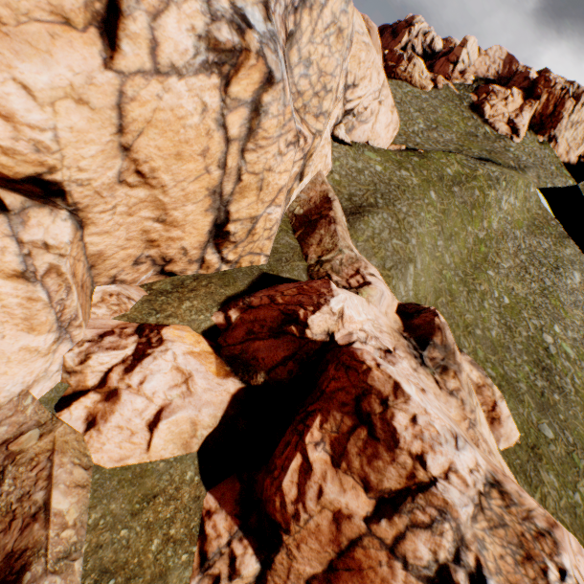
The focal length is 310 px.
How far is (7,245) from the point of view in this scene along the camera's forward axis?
956 centimetres

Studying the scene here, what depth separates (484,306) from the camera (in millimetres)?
32118

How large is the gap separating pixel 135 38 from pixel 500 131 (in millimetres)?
75348

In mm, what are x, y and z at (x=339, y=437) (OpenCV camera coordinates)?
(1836, 5614, 11933)

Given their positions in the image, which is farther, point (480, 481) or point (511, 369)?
point (511, 369)

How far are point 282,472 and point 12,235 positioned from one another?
1187cm

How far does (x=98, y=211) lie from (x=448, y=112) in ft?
230

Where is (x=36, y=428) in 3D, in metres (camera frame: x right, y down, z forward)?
(-8.39, 4.48, 10.22)

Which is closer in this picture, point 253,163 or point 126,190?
point 126,190

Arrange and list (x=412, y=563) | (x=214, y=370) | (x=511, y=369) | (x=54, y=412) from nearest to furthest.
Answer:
(x=412, y=563)
(x=54, y=412)
(x=214, y=370)
(x=511, y=369)

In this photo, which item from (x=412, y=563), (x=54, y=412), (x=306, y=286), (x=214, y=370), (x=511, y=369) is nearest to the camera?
(x=412, y=563)

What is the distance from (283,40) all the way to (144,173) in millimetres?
7238

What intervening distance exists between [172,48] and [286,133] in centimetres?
565

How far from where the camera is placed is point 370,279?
70.1 feet

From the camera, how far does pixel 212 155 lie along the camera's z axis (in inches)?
470

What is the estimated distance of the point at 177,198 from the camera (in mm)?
12705

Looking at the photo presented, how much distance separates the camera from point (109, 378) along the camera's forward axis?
1187 centimetres

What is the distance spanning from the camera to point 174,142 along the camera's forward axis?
34.9 ft

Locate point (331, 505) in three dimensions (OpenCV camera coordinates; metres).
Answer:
(1.35, 7.29, 10.53)

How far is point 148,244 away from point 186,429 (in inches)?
321

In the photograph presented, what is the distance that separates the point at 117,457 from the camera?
36.3ft

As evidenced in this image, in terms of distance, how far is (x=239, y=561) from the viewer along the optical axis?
10.6 meters

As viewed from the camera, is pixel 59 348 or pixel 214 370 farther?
pixel 214 370
